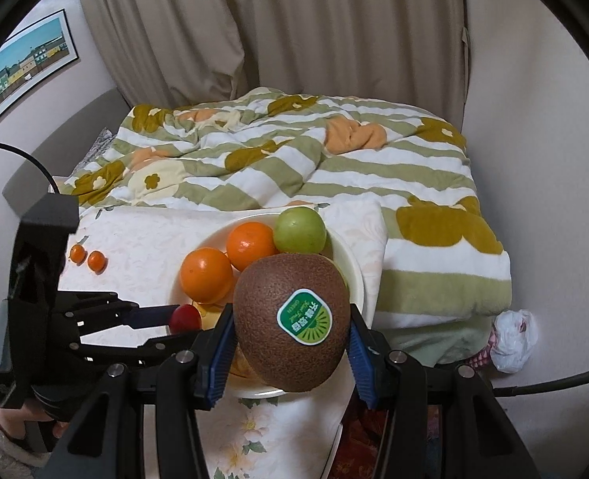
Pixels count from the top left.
Prompt: How long would a straight line from the spot at pixel <139, 71> to the kiwi at pixel <293, 323> be? (Unit: m)
Response: 1.840

Prompt: Say which is more distant from the camera: the kiwi at pixel <293, 323> or the spot at pixel <411, 130>.
Response: spot at pixel <411, 130>

Prompt: How far is the spot at pixel <274, 364> from where the picture was taken? (Unit: m)
Response: 0.086

Prompt: distance camera the spot at pixel <378, 126>
(Unit: m)
Response: 0.733

